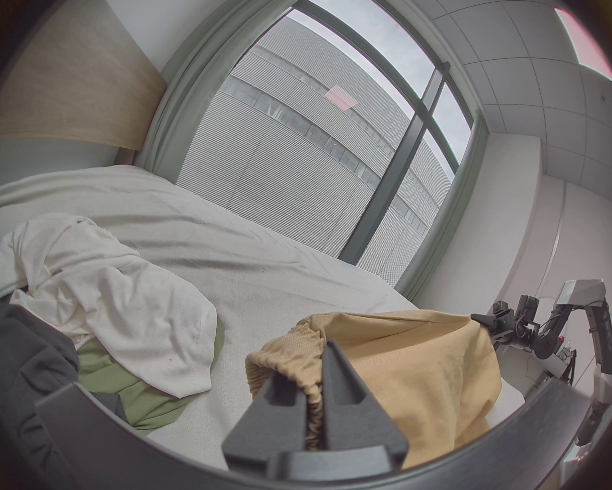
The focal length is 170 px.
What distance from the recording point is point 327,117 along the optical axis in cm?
103.5

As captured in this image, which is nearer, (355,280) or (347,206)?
(355,280)

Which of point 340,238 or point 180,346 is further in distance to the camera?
point 340,238

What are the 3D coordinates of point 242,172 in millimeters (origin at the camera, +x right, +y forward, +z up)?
(-385, 976, 439)

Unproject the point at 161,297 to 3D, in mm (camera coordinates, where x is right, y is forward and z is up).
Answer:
(-164, 157, -59)

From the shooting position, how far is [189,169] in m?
0.841

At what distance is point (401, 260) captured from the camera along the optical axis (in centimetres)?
162.3

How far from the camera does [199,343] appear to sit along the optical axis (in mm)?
155

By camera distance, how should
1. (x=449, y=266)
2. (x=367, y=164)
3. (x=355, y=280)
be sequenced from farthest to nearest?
(x=449, y=266) > (x=367, y=164) > (x=355, y=280)

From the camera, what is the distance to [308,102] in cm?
96.0

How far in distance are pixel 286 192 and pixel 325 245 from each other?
0.514 m

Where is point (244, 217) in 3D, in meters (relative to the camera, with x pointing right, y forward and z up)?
(-0.386, 1.053, 0.173)

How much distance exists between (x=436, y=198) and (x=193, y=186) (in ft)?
7.052

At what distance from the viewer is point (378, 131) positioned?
1198 millimetres

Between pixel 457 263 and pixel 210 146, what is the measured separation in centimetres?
242.5

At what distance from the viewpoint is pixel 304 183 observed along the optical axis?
3.756 feet

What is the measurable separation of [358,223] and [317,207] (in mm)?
417

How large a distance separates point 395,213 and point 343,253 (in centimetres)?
58.6

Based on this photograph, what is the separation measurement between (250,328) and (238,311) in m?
0.037

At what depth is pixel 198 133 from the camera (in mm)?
800

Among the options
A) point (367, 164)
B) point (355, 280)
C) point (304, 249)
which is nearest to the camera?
point (355, 280)

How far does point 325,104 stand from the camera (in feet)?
3.274

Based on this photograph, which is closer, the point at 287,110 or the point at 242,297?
the point at 242,297
